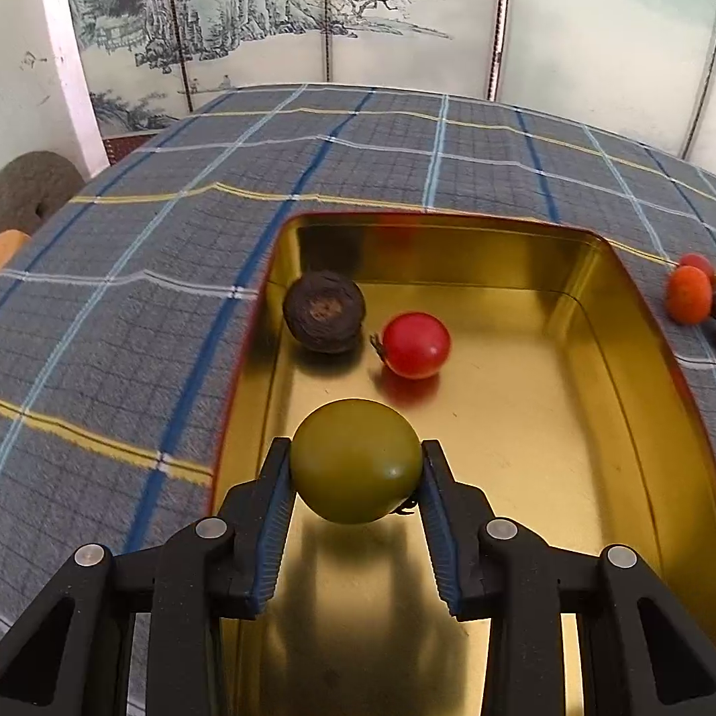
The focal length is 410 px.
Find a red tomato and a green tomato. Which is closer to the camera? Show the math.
Red tomato: at (416, 345), depth ≈ 17.7 cm
Green tomato: at (355, 459), depth ≈ 9.9 cm
Depths: 9.9 < 17.7
Closer: green tomato
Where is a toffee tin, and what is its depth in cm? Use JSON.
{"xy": [587, 399], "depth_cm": 18.4}
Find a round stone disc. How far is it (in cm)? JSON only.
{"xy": [27, 194], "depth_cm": 104.1}
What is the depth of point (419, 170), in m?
0.34
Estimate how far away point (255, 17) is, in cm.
88.5
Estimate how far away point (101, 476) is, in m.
0.16
